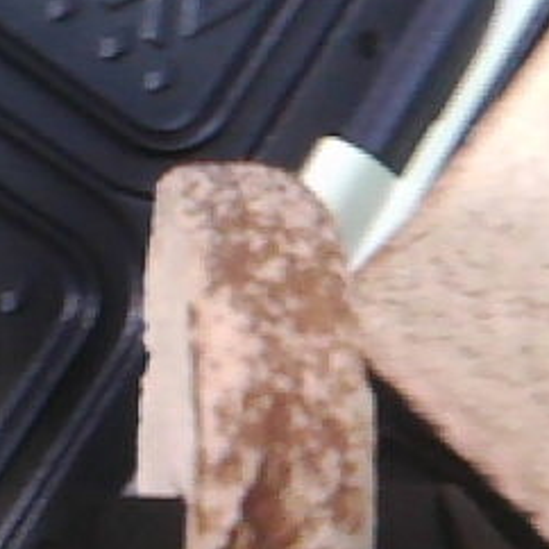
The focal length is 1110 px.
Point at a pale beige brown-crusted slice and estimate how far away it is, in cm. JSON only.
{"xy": [257, 423], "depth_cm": 8.7}
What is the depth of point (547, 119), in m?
0.20
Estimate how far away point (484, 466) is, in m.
0.17
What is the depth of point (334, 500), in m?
0.09
